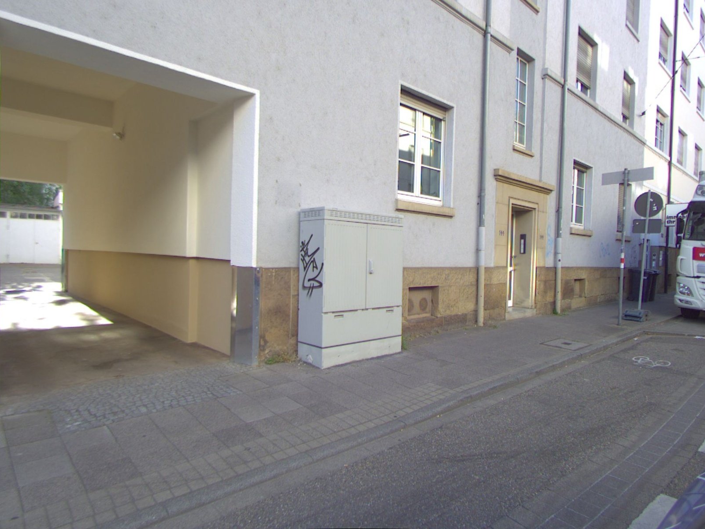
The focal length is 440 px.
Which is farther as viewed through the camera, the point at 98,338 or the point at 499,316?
the point at 499,316

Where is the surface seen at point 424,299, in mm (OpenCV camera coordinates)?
(1252, 590, 7516)

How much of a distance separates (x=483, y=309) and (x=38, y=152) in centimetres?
1234

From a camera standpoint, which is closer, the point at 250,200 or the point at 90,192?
the point at 250,200

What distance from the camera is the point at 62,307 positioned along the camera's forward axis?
925 centimetres

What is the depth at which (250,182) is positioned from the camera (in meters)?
5.12

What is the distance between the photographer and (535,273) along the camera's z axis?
9943 millimetres

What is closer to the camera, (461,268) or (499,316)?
(461,268)

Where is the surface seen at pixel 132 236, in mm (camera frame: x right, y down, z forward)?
(-4028, -502, 8098)

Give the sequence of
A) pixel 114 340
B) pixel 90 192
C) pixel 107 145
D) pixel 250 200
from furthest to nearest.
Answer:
1. pixel 90 192
2. pixel 107 145
3. pixel 114 340
4. pixel 250 200

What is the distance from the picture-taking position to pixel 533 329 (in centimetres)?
797

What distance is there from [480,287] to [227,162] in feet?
16.7

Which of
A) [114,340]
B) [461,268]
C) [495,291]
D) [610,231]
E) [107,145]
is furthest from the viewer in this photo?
[610,231]

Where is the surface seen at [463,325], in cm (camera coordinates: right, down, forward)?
(203, 107, 797)

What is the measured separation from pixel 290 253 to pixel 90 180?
299 inches

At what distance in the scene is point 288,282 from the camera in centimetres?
541

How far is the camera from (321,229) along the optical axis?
205 inches

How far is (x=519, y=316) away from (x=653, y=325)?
276 cm

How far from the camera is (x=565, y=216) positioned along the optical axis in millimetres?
11013

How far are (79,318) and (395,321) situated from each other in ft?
19.2

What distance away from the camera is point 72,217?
1202cm

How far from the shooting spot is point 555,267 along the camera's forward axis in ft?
34.4

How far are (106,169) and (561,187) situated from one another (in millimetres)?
10459
